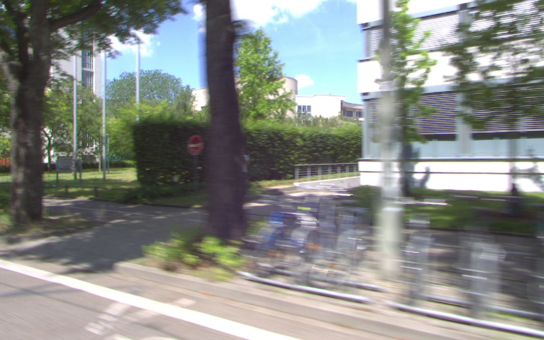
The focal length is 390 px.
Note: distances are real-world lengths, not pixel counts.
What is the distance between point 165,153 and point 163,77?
46287mm

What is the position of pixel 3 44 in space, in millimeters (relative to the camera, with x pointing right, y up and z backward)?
(-6128, 2769, -9331)

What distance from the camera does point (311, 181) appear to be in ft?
74.6

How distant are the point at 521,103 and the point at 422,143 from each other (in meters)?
5.08

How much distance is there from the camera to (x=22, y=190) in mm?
9193

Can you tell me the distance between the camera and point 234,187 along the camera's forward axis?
18.9 feet

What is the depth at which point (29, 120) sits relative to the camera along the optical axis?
367 inches

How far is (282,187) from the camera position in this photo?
1916 centimetres

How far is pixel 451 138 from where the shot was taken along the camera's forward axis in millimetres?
15261

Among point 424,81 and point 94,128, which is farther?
point 94,128

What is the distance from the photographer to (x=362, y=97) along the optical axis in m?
17.4

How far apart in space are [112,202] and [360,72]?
37.3 feet

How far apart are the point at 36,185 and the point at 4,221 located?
4.26 feet

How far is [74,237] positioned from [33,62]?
13.9ft

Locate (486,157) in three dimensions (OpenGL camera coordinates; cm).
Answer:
(819, 44, -1455)

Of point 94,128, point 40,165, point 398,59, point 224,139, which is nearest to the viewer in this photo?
point 398,59

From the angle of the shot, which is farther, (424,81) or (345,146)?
(345,146)

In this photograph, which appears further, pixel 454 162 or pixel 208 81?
pixel 454 162

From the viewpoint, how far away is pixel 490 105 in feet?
29.1

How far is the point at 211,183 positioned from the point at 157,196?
29.0 ft

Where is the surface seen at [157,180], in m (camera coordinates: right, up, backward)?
(-4.22, -0.36, -14.99)

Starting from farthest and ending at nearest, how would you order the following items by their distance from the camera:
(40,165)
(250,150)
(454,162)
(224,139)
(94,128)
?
1. (94,128)
2. (250,150)
3. (454,162)
4. (40,165)
5. (224,139)

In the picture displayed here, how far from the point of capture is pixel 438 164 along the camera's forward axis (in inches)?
611
